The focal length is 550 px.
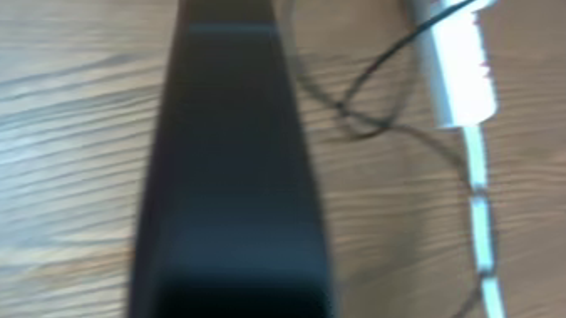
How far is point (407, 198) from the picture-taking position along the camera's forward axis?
0.538m

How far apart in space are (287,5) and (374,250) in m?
0.225

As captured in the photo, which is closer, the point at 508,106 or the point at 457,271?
the point at 457,271

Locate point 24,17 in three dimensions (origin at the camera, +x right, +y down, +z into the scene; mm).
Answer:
(-165, -91, 335)

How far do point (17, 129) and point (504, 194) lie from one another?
515 millimetres

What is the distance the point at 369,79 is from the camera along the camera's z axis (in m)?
0.524

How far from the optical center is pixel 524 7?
2.346ft

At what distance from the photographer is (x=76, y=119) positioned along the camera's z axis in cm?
34.6

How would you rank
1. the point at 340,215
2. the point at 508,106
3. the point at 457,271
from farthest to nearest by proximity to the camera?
1. the point at 508,106
2. the point at 457,271
3. the point at 340,215

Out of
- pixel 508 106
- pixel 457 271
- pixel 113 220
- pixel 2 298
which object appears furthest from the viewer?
pixel 508 106

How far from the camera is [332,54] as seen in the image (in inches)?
19.79

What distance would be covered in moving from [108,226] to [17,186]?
0.064 m

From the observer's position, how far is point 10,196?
12.29 inches

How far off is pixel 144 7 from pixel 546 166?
521mm

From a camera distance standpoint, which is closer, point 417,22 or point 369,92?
point 369,92

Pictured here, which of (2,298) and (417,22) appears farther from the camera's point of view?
(417,22)

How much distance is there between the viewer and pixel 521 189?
660mm

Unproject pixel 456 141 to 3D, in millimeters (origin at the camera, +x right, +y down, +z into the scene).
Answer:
(172, -16, 595)

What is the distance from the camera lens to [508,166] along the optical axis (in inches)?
25.58

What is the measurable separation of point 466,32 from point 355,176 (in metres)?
0.198

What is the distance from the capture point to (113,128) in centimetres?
36.2

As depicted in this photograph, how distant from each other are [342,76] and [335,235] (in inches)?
5.58

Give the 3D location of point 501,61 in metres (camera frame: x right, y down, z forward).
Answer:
(0.239, -0.107, 0.670)
